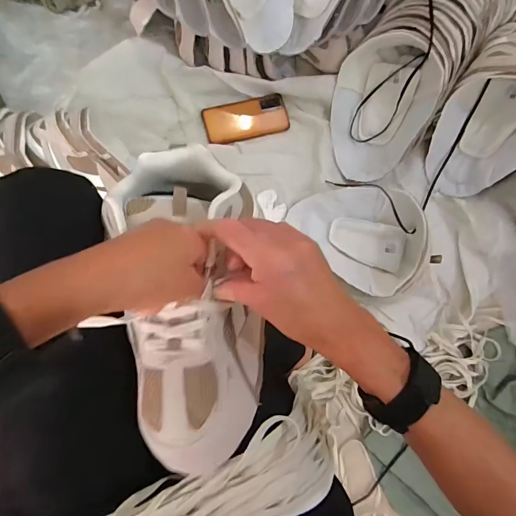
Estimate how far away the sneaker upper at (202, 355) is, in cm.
31.8
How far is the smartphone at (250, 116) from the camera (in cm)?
74.8
